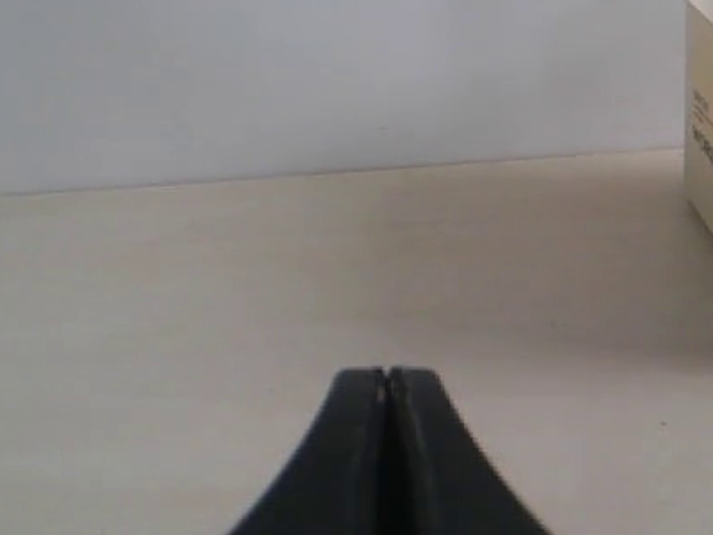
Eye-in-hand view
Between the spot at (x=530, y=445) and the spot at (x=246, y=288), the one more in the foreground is the spot at (x=530, y=445).
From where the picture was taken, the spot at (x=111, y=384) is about 481 mm away.
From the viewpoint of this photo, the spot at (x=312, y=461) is 92 mm away.
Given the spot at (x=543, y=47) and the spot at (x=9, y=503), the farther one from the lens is the spot at (x=543, y=47).
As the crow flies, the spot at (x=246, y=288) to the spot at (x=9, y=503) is 188 mm.
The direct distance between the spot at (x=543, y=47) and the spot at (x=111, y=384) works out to 390 mm.
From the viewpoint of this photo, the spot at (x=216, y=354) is 495 mm away.
